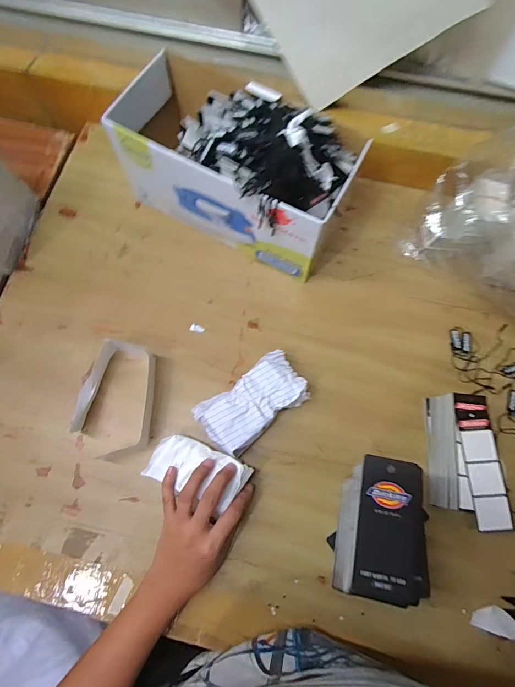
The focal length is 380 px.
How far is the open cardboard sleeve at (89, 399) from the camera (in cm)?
43.6
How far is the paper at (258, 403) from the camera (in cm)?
43.3
